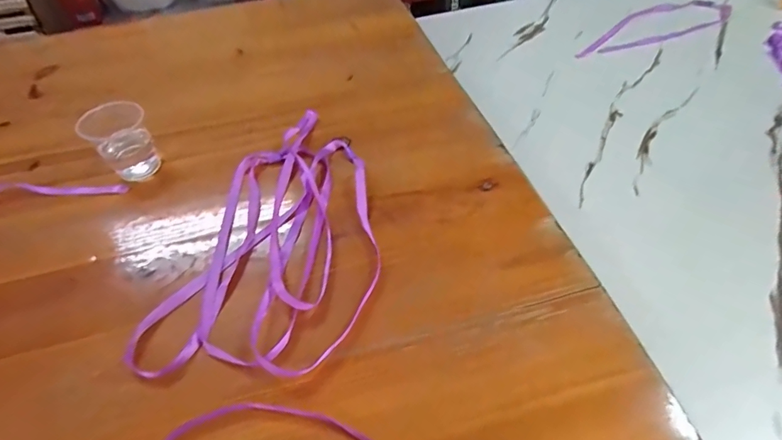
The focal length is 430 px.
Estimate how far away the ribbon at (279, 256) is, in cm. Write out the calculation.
Edges: (314, 111), (147, 379)
Physical span ≈ 30.4 cm
Apparent span = √((314 − 147)² + (379 − 111)²) = 316 px
Depth = focal length × physical span ÷ apparent span = 430 × 30.4 ÷ 316 = 41.4 cm
